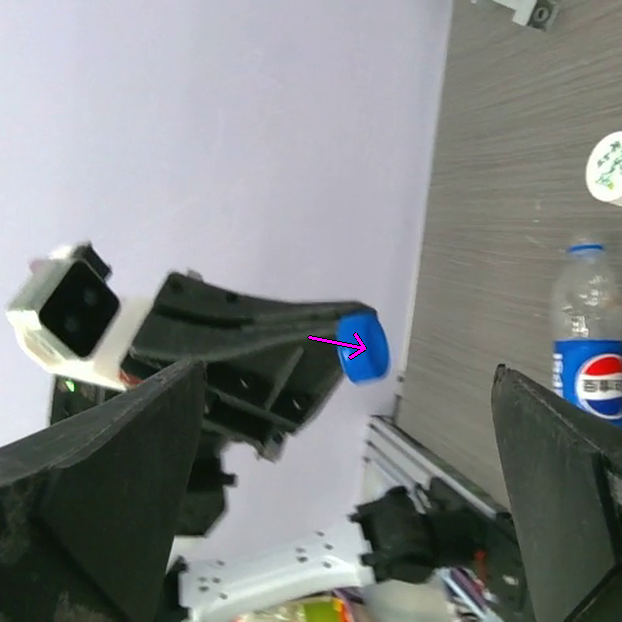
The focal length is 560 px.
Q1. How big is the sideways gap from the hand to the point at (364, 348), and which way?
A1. 0.006 m right or so.

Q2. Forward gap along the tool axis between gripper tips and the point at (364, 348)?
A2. 0.054 m ahead.

